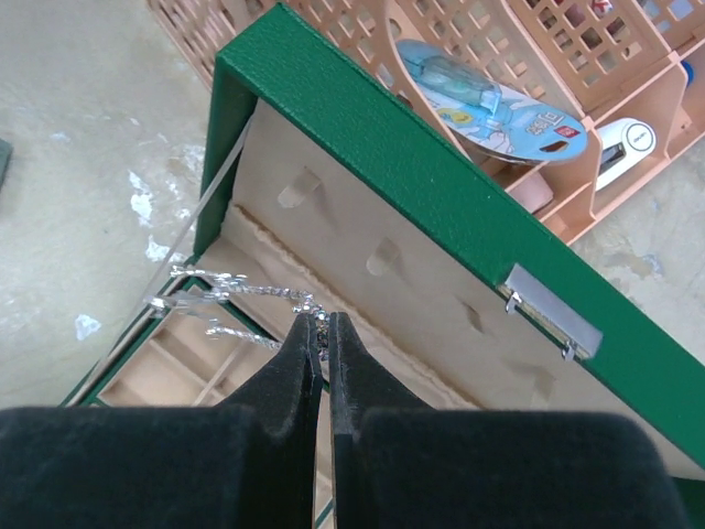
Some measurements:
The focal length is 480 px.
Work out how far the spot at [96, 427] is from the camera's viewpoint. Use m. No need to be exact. 0.03 metres
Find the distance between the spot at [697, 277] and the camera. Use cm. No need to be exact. 41 centimetres
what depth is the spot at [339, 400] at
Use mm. 80 millimetres
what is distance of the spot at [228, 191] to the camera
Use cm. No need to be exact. 22 centimetres
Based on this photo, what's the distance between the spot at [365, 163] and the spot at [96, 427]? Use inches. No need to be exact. 4 inches
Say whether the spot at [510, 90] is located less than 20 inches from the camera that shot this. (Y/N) Y
